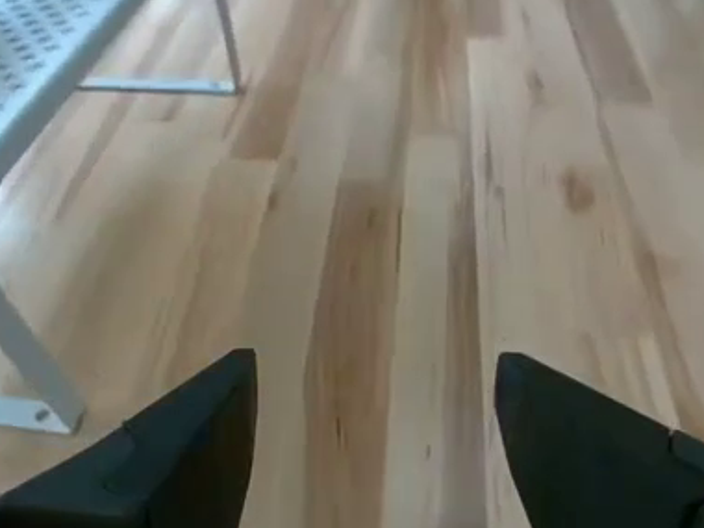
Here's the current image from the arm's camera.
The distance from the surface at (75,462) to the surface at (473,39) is 55 centimeters.
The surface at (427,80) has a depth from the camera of 51 centimeters.
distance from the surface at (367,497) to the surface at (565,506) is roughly 22 centimeters
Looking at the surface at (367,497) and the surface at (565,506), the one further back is the surface at (367,497).
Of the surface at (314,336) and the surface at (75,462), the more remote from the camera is the surface at (314,336).
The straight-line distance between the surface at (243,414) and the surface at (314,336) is 25 centimeters.
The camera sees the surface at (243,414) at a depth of 9 centimeters.
